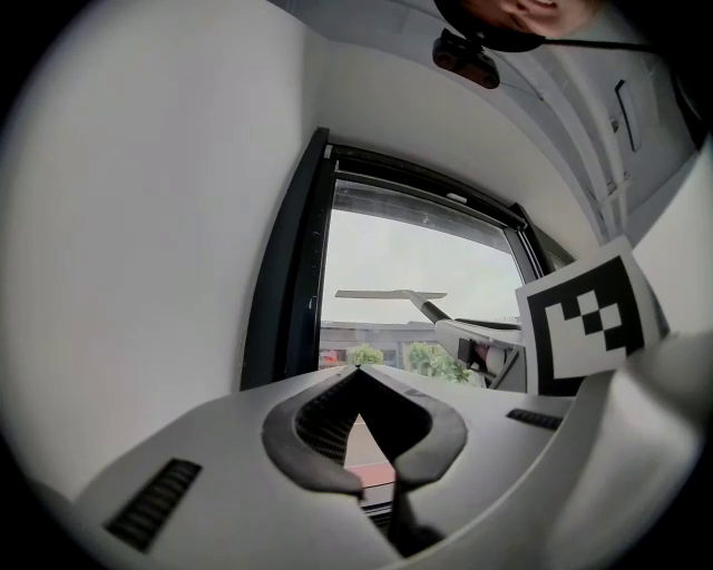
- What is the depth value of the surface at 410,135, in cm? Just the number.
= 41.0
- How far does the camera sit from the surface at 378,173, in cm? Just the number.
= 40.5
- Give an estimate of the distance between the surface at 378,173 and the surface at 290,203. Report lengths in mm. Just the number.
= 287
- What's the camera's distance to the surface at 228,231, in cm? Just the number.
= 12.7
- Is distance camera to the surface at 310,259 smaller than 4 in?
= no
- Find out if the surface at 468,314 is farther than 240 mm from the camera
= yes
